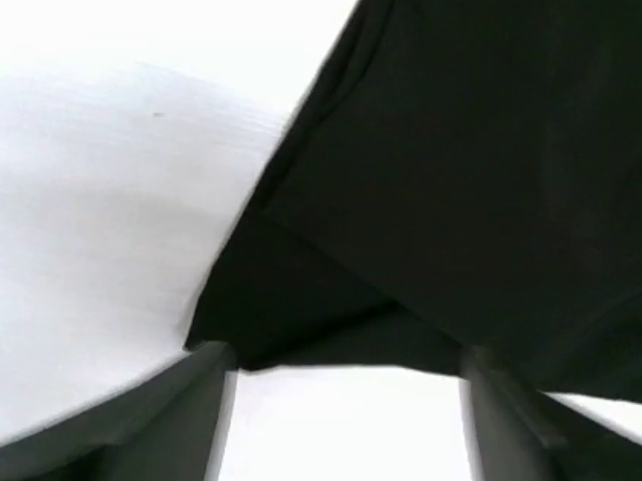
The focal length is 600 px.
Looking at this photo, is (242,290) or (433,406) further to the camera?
(433,406)

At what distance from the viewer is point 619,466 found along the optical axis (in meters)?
0.068

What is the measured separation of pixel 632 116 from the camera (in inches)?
11.21

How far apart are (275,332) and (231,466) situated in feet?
0.332

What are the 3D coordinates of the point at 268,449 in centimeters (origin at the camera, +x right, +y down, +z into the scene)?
(-3.1, 12.5, 35.2)

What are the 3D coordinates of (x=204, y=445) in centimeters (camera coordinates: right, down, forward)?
(-2.6, 4.5, 13.1)

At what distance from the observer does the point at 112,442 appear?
8.6 cm

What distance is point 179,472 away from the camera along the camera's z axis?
11.3 cm

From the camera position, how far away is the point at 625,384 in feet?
1.175

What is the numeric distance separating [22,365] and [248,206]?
140 millimetres

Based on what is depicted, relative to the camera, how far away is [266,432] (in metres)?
0.347

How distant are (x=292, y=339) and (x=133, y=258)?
89 millimetres

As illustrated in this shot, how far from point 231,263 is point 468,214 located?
0.391ft

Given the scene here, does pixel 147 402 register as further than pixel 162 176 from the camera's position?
No

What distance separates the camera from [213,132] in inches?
10.71

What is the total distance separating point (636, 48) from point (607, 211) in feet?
0.265

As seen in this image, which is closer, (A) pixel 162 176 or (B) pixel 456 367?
(A) pixel 162 176

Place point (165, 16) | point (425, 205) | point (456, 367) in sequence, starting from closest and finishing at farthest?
1. point (165, 16)
2. point (425, 205)
3. point (456, 367)

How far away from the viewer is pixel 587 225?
0.307 meters

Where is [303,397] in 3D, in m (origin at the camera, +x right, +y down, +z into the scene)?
(-0.010, 0.090, 0.340)

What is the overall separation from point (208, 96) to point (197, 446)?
0.578 ft

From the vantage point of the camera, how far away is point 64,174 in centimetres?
27.0

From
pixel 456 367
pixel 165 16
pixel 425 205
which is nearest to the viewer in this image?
pixel 165 16
